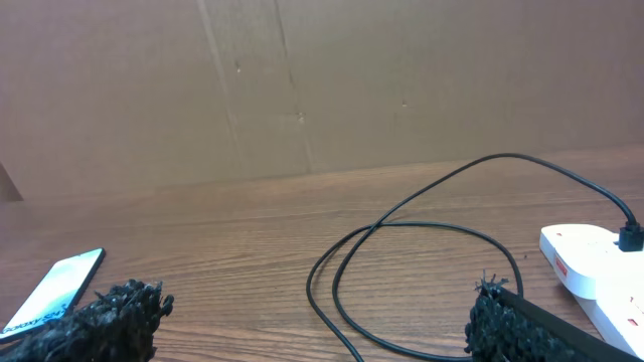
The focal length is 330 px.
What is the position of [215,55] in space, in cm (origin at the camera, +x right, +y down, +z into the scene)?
(-19.2, -23.0, 60.5)

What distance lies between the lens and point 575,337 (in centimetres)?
6.3

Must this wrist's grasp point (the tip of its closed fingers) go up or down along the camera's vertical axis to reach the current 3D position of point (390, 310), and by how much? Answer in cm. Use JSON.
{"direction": "down", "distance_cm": 9.5}

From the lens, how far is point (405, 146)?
23.91 inches

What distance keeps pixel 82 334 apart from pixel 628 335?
1.078 ft

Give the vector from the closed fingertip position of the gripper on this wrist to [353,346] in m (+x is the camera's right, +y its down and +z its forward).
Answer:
(0.032, 0.117, 0.200)

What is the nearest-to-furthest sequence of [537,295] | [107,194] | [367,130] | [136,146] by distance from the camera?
[537,295] → [367,130] → [136,146] → [107,194]

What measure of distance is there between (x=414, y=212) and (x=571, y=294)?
20.4 centimetres

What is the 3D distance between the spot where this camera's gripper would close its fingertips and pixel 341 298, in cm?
27.4

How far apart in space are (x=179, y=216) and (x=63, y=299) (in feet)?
0.711

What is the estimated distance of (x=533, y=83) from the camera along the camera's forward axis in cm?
52.1

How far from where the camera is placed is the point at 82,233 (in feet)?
2.041

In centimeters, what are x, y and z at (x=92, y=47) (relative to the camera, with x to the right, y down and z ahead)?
(-45.3, -26.4, 64.6)

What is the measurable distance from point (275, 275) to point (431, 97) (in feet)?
1.288

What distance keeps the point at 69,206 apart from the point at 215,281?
0.584m

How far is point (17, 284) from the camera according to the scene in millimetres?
501

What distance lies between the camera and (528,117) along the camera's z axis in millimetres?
544

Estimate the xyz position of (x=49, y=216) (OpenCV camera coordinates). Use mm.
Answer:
(-610, 84, 733)

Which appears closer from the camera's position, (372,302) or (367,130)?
(372,302)

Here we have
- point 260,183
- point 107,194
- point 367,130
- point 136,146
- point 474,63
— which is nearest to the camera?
point 474,63

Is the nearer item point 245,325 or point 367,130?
point 245,325

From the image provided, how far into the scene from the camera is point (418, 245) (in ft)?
1.329

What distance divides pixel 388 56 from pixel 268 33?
214 mm

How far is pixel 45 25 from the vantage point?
0.645 m

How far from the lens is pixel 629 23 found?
46.3 centimetres

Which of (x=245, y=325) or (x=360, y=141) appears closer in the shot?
(x=245, y=325)

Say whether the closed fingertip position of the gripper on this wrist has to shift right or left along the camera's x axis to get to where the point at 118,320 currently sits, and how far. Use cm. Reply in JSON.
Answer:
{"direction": "left", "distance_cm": 4.6}
